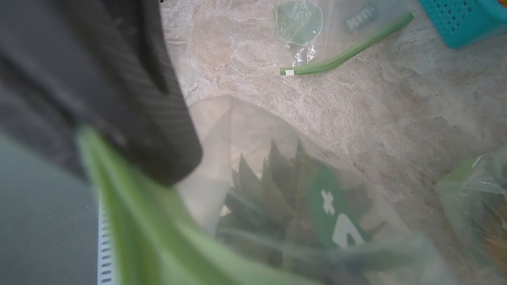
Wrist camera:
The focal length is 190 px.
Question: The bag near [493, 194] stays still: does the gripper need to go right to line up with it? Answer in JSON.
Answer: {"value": true}

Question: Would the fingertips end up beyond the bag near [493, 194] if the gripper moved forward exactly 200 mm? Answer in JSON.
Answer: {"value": true}

